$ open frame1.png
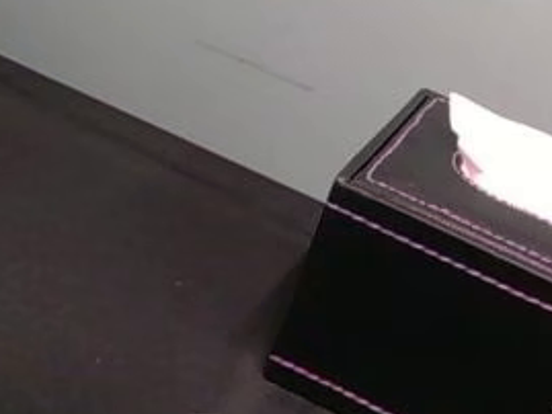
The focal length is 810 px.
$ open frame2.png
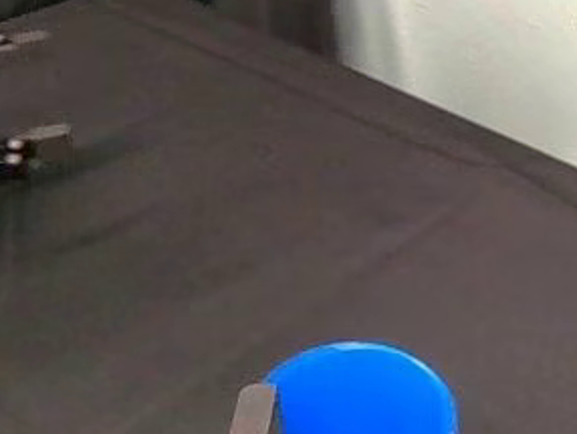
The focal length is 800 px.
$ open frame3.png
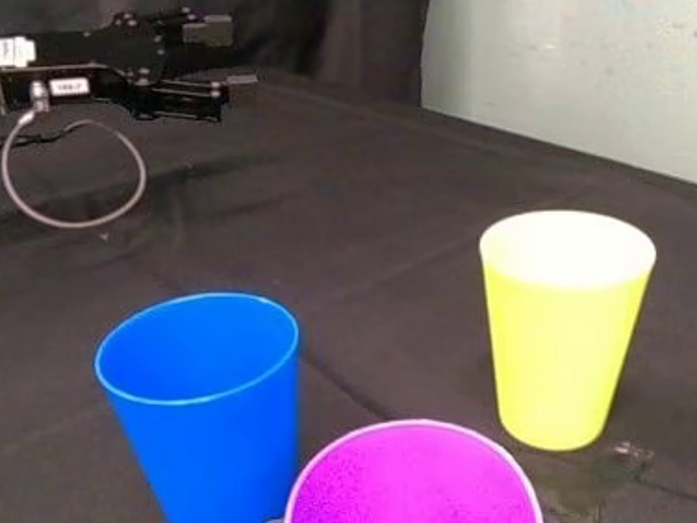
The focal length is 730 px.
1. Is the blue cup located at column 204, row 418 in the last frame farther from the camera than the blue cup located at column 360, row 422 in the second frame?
no
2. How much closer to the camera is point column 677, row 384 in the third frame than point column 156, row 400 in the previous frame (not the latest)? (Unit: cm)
8.4
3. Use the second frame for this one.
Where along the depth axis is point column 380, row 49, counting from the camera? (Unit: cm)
107.6
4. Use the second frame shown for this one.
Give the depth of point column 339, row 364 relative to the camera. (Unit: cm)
26.5
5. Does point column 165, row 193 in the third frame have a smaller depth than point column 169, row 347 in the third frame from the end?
no
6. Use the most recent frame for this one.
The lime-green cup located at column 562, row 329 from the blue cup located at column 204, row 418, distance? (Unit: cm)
12.8
